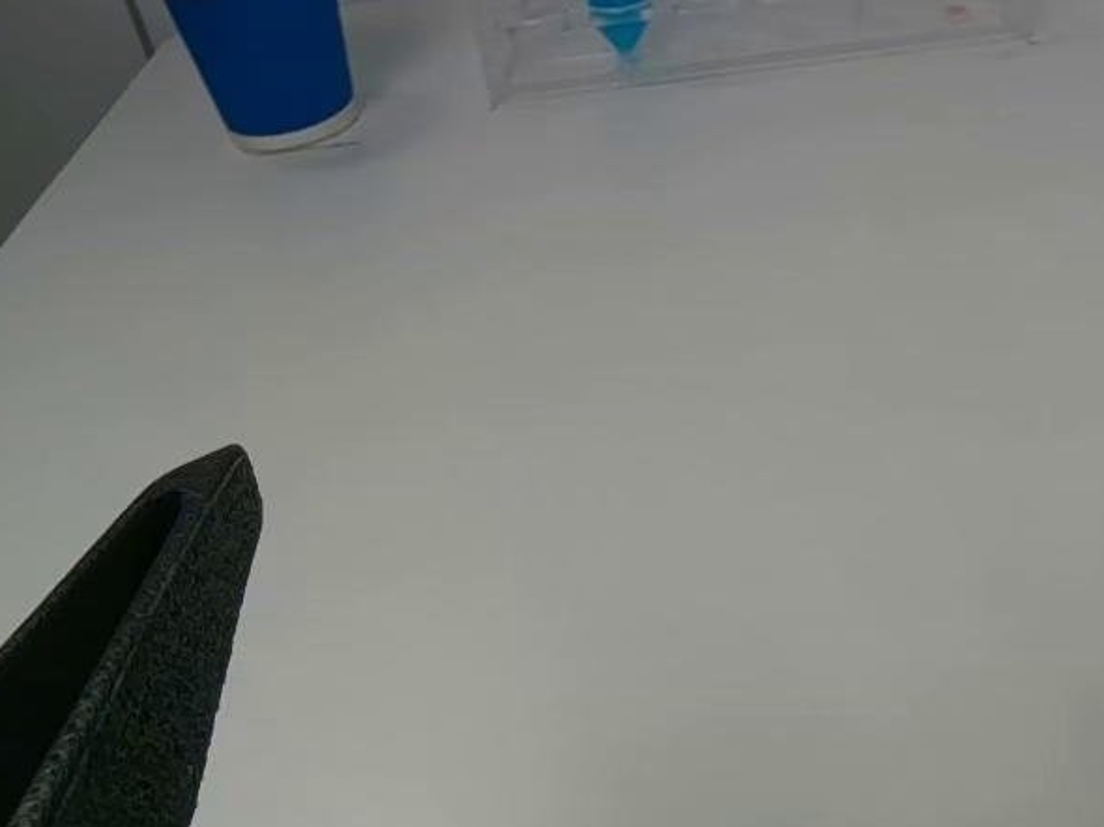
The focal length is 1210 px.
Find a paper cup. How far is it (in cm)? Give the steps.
Position in the image: (253, 8)
Endpoints: (175, 31), (340, 4)
Span in the image = sqrt((340 - 175)^2 + (31 - 4)^2) = 167 px
Actual span: about 6.6 cm
Distance = focal length * actual span / span in the image = 1210 * 6.6 / 167 = 47.8 cm
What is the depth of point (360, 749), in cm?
27.4
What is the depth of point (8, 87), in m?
0.755
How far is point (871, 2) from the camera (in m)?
0.537
